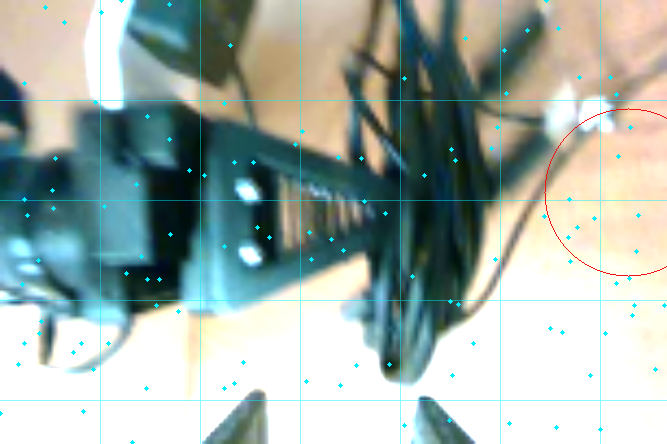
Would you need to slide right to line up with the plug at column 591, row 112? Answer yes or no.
yes

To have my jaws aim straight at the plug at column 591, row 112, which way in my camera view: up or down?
up

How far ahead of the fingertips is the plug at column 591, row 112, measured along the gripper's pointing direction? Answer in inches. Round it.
7

